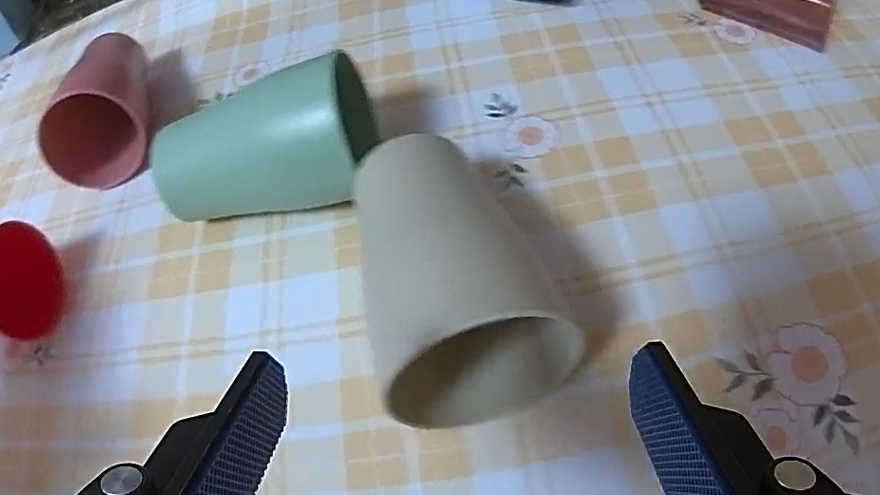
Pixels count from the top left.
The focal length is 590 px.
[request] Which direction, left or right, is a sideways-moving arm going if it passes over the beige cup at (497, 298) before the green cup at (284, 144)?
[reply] left
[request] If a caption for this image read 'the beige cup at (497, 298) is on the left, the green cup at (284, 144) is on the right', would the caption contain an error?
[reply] yes
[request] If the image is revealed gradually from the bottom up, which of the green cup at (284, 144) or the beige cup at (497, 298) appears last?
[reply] the green cup
